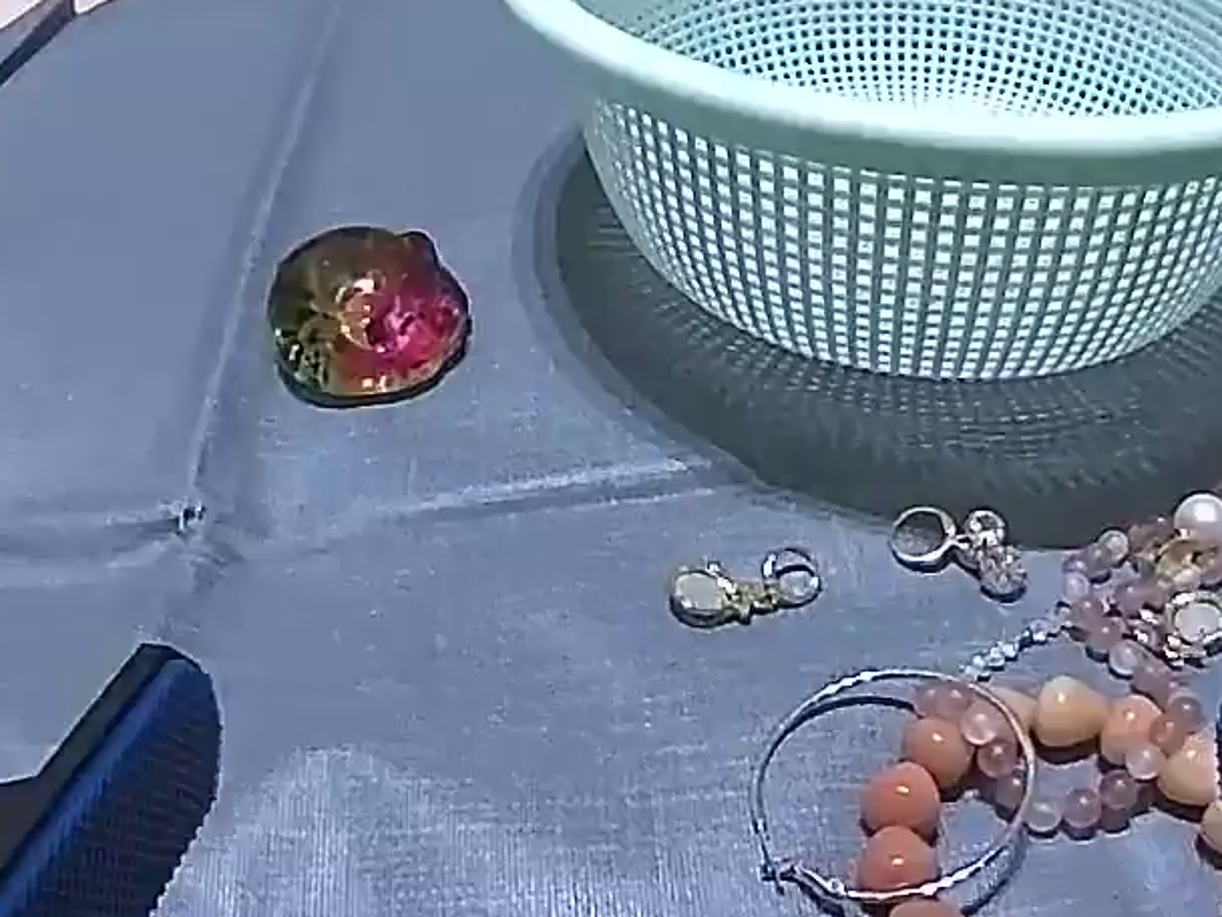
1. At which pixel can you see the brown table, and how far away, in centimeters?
I can't find the brown table in this picture.
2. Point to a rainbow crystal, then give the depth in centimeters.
x=370, y=314, 26.6cm
